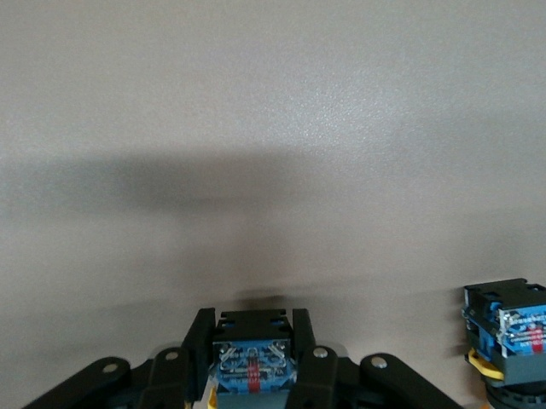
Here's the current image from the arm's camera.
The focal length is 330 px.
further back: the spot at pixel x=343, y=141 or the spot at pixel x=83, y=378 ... spot at pixel x=343, y=141
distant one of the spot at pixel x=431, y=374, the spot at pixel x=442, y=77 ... spot at pixel x=431, y=374
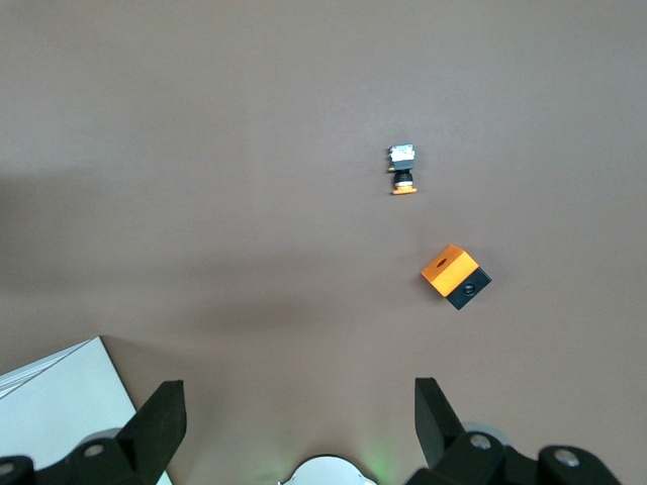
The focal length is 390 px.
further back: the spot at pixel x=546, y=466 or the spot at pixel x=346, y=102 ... spot at pixel x=346, y=102
